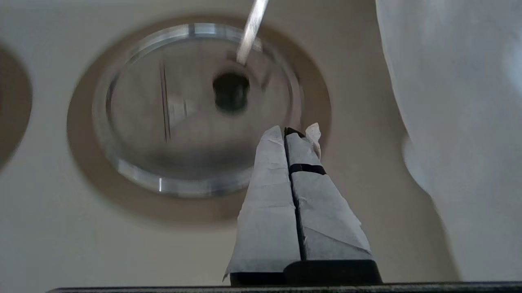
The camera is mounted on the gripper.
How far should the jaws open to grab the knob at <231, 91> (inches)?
I'd put it at 1.5 inches.
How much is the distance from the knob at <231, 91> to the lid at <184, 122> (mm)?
66 millimeters
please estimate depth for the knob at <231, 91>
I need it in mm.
299 millimeters from the camera.
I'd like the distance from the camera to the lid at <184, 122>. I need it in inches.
Roughly 12.0 inches.
